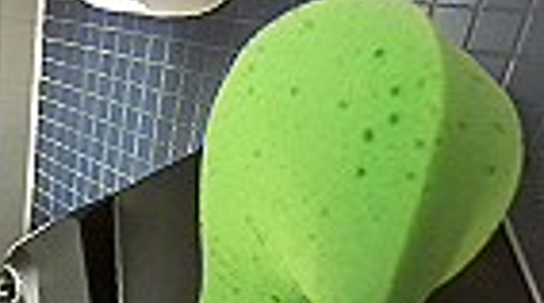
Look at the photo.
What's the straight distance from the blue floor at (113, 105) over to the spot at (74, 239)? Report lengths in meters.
0.446
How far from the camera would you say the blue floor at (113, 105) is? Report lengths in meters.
0.783
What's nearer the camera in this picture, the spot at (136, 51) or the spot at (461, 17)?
spot at (461, 17)
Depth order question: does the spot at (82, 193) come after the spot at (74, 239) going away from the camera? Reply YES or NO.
YES
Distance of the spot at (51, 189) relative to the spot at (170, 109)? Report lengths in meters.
0.519
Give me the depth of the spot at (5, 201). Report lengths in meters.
0.956
